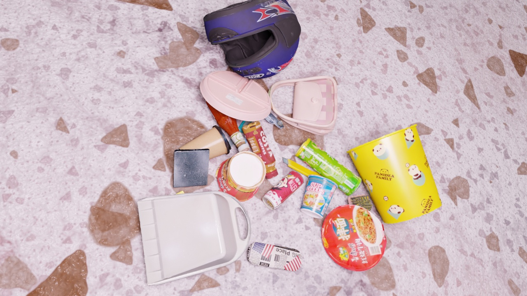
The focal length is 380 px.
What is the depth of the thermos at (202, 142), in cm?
108.7
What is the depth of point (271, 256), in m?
1.04
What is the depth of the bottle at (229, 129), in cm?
112.6
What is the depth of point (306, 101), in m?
1.20
